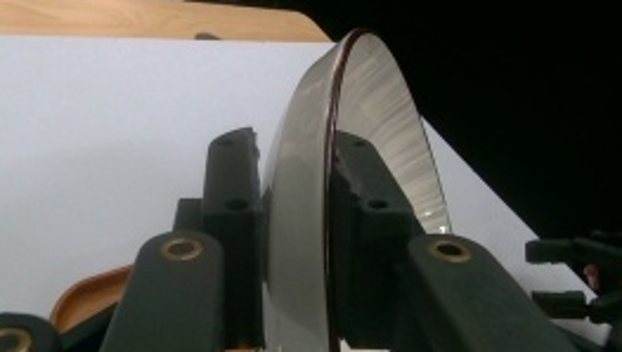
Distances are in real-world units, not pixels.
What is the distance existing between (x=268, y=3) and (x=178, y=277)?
165.7cm

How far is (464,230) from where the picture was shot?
568mm

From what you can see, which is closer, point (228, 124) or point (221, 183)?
point (221, 183)

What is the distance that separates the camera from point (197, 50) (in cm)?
52.6

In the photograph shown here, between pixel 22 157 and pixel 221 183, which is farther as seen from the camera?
pixel 22 157

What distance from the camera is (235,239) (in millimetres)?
83

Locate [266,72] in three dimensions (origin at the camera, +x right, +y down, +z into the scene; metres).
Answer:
(-0.052, -0.117, 0.577)

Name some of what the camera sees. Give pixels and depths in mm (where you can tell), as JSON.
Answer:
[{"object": "plate", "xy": [308, 258], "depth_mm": 88}, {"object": "tray", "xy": [95, 298]}]

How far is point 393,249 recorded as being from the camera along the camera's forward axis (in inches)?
3.36

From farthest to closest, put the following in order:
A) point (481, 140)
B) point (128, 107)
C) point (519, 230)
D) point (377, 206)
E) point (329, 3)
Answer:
point (329, 3) > point (481, 140) > point (519, 230) > point (128, 107) > point (377, 206)

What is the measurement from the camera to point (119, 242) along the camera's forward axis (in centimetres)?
31.0

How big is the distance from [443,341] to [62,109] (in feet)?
1.189

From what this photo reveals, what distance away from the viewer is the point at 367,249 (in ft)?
0.279

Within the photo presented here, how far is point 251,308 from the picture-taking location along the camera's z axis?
0.086 metres

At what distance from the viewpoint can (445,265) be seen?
0.075 meters

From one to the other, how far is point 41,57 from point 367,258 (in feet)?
1.272

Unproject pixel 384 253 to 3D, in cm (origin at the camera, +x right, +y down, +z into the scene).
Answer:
(1.2, 1.3, 8.6)

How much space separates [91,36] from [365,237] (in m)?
0.432
